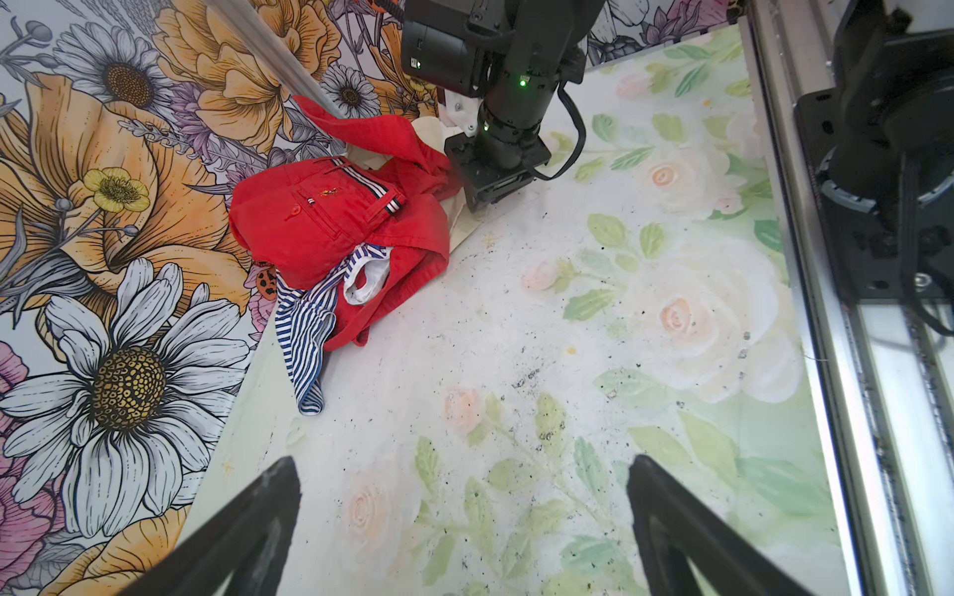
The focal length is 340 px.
1. Relative to the gripper, is the red jacket near (331, 222) on the left?
yes
2. How far forward must the end effector still travel before its fingertips draw even with the red jacket near (331, 222)? [inches] Reply in plain English.
Along the tool axis, the red jacket near (331, 222) sits beyond the tool tip by 14.2 in.
3. Measure the gap from the fingertips to the cream cloth near (463, 227). [inches] Reply in plain English.
From the fingertips, the distance to the cream cloth near (463, 227) comes to 15.3 in.
